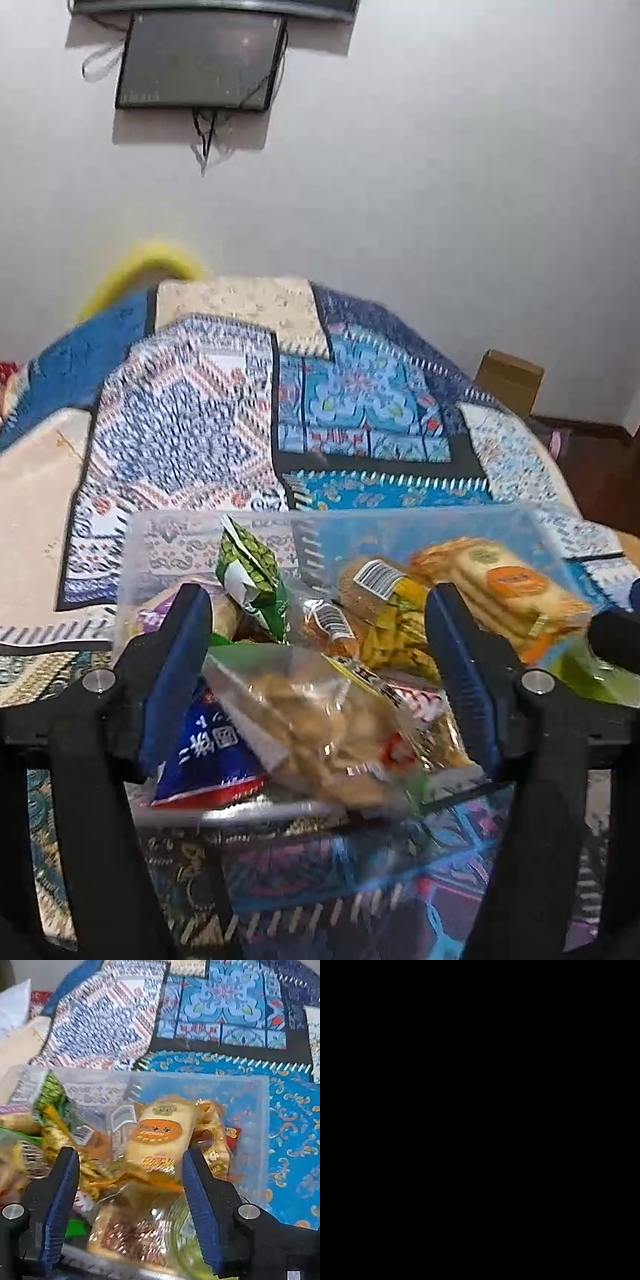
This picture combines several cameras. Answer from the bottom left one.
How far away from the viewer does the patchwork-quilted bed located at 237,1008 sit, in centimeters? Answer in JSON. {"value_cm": 40.0}
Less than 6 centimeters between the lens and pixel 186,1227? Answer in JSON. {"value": false}
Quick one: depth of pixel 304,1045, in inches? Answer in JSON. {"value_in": 14.6}
